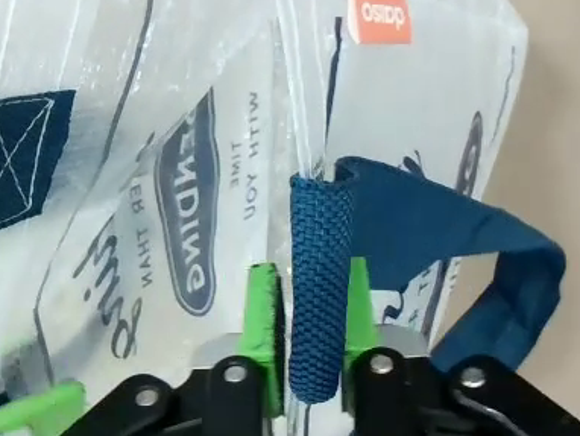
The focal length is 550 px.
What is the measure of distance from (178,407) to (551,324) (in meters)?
0.348

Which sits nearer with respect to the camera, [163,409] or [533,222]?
[163,409]

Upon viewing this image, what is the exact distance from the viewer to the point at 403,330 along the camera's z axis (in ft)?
0.391

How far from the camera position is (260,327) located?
0.384ft

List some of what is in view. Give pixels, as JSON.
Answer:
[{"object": "bag", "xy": [146, 102]}]

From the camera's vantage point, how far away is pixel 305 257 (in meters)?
0.116

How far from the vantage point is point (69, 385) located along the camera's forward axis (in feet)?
0.617

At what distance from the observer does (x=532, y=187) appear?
348mm

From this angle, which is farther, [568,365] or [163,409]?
[568,365]

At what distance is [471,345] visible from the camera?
0.367 m

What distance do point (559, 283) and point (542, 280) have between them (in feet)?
0.051

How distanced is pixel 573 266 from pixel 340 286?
1.001 ft

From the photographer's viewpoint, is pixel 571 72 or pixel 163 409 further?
pixel 571 72

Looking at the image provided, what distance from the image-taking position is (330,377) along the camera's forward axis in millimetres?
123

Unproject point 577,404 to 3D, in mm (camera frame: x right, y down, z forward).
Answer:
(231, 152, 383)

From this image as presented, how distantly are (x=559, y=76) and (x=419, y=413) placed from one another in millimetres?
299

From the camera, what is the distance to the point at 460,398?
0.318 ft

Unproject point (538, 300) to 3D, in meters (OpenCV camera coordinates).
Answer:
(0.168, 0.057, 0.346)
